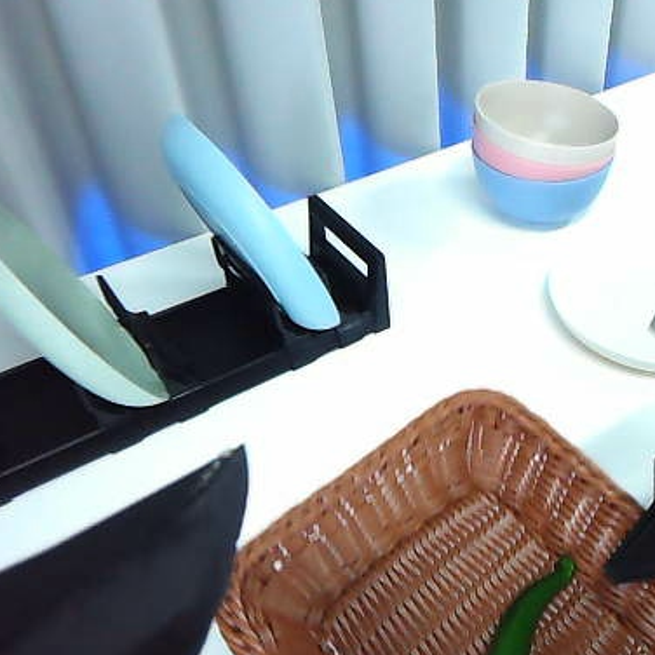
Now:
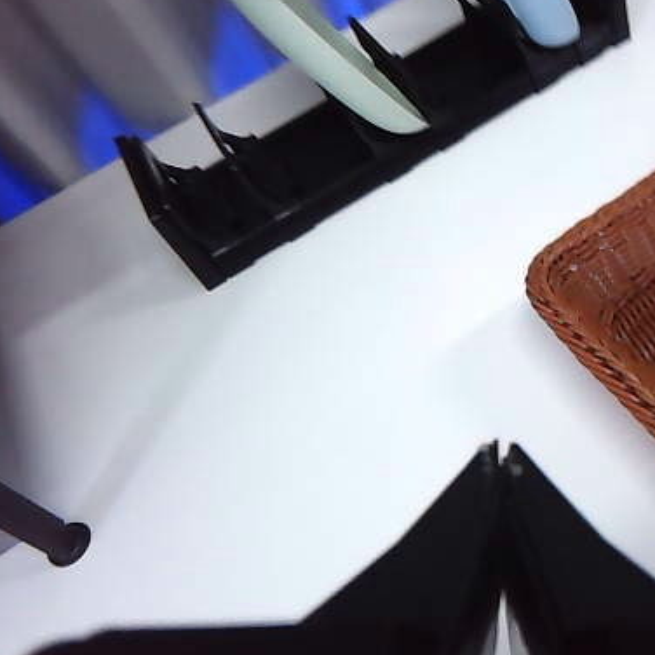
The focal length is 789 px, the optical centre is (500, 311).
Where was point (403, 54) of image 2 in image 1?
[152, 314]
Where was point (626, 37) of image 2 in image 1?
[386, 327]
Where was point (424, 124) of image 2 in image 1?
[159, 399]
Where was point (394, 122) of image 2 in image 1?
[123, 396]
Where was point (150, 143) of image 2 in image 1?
out of view
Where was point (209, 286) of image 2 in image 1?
out of view
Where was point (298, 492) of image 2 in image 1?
out of view
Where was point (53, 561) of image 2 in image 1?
out of view
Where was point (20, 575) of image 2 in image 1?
out of view
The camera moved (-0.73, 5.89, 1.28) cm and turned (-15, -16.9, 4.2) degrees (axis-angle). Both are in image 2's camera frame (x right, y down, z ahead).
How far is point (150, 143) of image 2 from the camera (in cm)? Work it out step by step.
Match in image 1: out of view, so can't triangulate
Depth ≈ 75.8 cm
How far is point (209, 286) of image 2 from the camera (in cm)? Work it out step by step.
Match in image 1: out of view, so can't triangulate
Depth ≈ 61.6 cm
